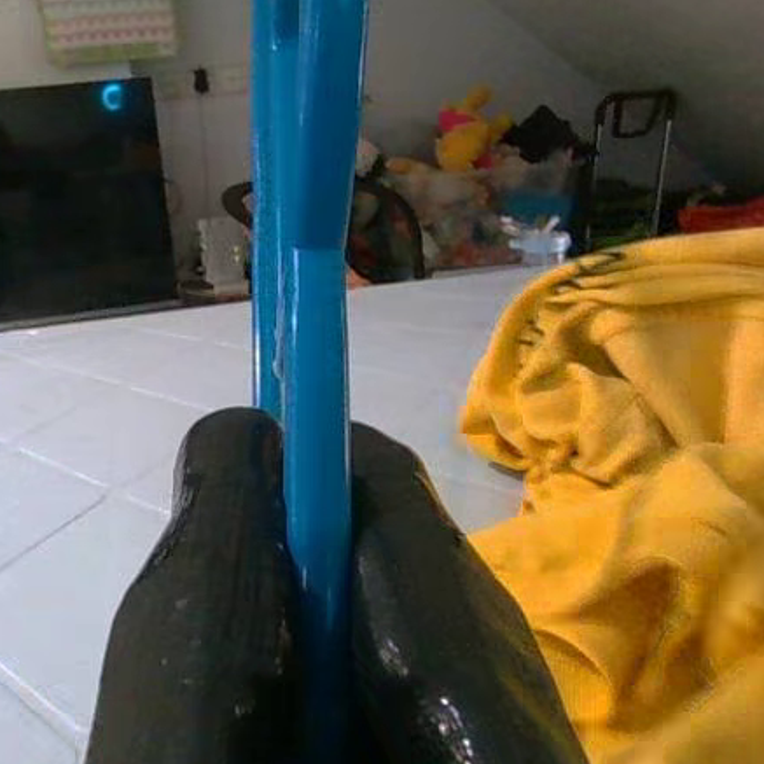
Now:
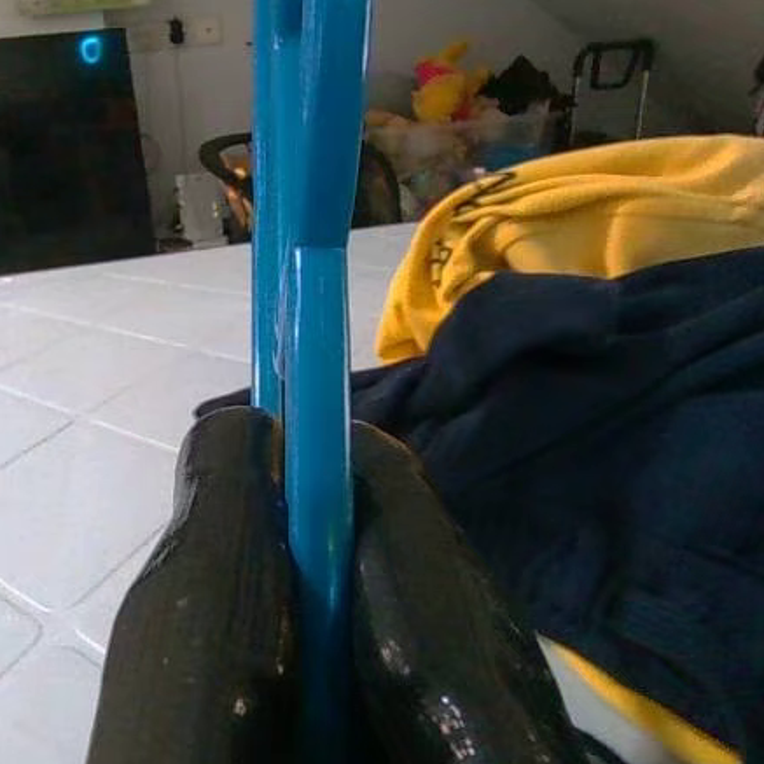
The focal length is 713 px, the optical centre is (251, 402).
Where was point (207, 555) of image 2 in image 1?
on the gripper
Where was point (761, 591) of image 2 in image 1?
out of view
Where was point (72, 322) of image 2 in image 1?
[101, 381]
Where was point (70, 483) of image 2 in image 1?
[104, 571]
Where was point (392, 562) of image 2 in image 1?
on the gripper
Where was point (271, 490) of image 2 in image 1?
on the gripper
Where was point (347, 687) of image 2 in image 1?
on the gripper
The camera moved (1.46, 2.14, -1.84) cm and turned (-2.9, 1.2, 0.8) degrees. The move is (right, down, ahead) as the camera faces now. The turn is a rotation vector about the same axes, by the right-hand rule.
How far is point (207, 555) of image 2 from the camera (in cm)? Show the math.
In image 1: it moves with the camera, so can't triangulate
Depth: about 6.4 cm
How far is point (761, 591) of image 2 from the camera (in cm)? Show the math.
In image 1: out of view, so can't triangulate
Depth: about 14.9 cm
